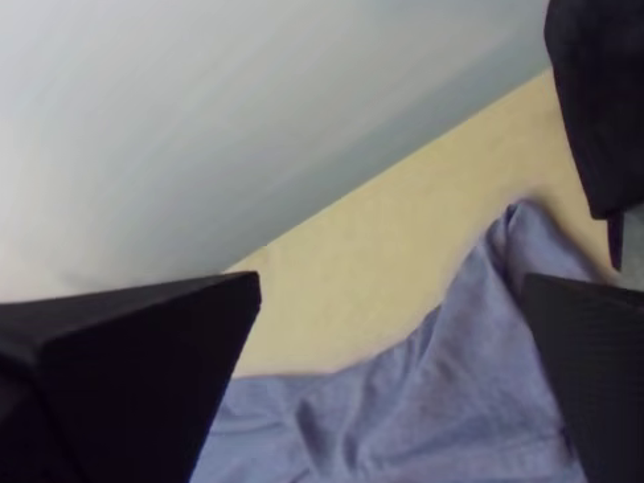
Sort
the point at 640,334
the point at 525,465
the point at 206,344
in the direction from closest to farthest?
the point at 640,334 → the point at 206,344 → the point at 525,465

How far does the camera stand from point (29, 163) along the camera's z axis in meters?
0.482

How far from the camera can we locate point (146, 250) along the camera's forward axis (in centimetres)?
68.4

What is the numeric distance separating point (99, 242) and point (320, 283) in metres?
0.444

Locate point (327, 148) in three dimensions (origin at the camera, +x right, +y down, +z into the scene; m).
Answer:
(0.005, -0.105, 0.513)

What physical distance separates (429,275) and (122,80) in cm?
33.6

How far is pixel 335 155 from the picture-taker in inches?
20.68

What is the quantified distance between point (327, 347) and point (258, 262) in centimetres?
12.7

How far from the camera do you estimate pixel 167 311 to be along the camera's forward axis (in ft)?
0.246

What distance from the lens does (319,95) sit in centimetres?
44.4

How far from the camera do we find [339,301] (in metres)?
0.357

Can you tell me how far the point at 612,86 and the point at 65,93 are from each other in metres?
0.468

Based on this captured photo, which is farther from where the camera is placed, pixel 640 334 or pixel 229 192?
pixel 229 192

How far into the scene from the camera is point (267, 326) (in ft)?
1.344

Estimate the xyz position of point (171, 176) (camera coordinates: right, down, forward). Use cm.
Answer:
(-18.6, -7.3, 53.3)

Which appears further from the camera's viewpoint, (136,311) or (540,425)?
(540,425)

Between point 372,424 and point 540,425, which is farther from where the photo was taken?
point 372,424

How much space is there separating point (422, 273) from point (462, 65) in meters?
0.236

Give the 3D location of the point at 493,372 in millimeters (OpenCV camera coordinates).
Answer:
(100, 82, 254)

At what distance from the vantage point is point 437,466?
261 millimetres

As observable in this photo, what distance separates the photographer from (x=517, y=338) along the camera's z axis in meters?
0.248

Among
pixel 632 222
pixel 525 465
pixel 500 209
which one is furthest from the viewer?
pixel 500 209

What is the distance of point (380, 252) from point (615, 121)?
22.8 centimetres
